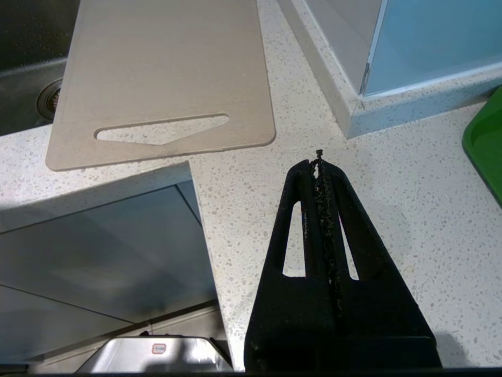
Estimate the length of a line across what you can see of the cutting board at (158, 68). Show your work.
Physical size: about 23.8 cm
Opposite edges: (62, 81), (263, 56)
Size in the image = sqrt((263 - 62)^2 + (81 - 56)^2) = 203 px
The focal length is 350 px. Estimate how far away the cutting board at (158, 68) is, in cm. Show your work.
Distance = focal length * physical size / size in the image = 350 * 23.8 / 203 = 41.0 cm
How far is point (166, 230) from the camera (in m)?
0.474
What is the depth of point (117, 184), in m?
0.354
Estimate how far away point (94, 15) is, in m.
0.453
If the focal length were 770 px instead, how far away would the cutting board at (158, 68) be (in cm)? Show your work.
Distance = focal length * physical size / size in the image = 770 * 23.8 / 203 = 90.3 cm
